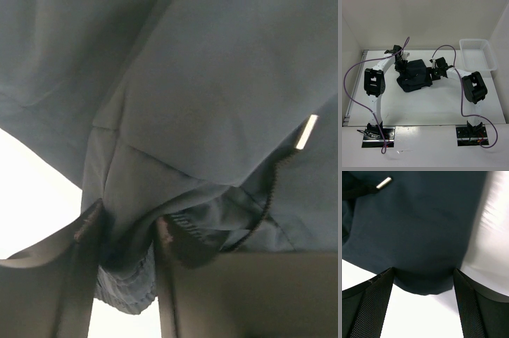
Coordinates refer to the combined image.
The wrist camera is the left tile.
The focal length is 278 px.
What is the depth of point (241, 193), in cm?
18.2
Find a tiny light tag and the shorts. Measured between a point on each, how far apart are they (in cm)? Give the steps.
Tiny light tag: at (306, 132), depth ≈ 16.4 cm
Shorts: at (195, 105), depth ≈ 12.3 cm
Difference in the image plane ≈ 7.5 cm
Depth difference = 16.4 - 12.3 = 4.1 cm
Total distance = √(difference in the image plane² + depth difference²) = √(7.5² + 4.1²) = 8.5 cm
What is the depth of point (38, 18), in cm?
12.6
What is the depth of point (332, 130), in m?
0.17
